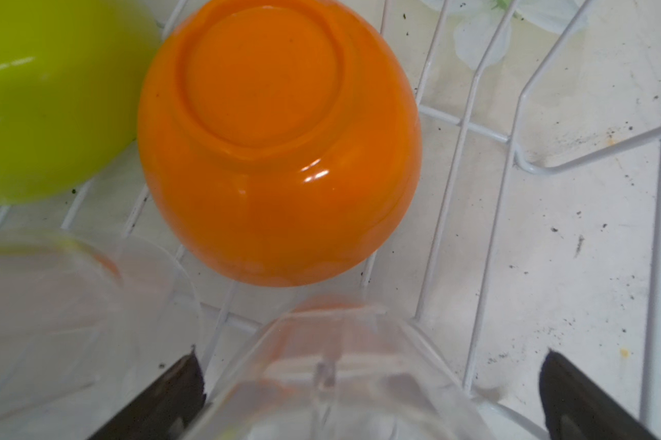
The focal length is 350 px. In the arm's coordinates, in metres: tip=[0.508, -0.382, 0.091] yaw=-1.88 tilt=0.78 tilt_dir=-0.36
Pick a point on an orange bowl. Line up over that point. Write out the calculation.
Orange bowl: at (278, 123)
Going straight down, the gripper lands at: (362, 345)
Error right in the picture: about -0.027 m
Error up in the picture: about 0.066 m
Picture right, in the arm's axes = (cos(yaw), sin(yaw)) = (cos(-1.88), sin(-1.88)) = (-0.304, -0.953)
Picture up, in the arm's axes = (-sin(yaw), cos(yaw)) = (0.953, -0.304)
Move = error right * picture right + error up * picture up = -0.027 * (-0.304, -0.953) + 0.066 * (0.953, -0.304) = (0.071, 0.006) m
Target = tip + move = (0.508, -0.382) + (0.071, 0.006) = (0.579, -0.376) m
Distance to move = sqrt(0.071^2 + 0.006^2) = 0.071 m
Lined up before moving (within 0.02 m)? 0.071 >= 0.02, so no
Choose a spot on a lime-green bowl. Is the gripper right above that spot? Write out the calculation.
Lime-green bowl: at (25, 39)
Going straight down, the gripper lands at: (362, 345)
Error right in the picture: about -0.115 m
Error up in the picture: about 0.098 m
Picture right, in the arm's axes = (cos(yaw), sin(yaw)) = (cos(-1.88), sin(-1.88)) = (-0.304, -0.953)
Picture up, in the arm's axes = (-sin(yaw), cos(yaw)) = (0.953, -0.304)
Move = error right * picture right + error up * picture up = -0.115 * (-0.304, -0.953) + 0.098 * (0.953, -0.304) = (0.128, 0.080) m
Target = tip + move = (0.508, -0.382) + (0.128, 0.080) = (0.636, -0.302) m
Distance to move = sqrt(0.128^2 + 0.080^2) = 0.151 m
Lined up (within 0.02 m)? 0.151 >= 0.02, so no
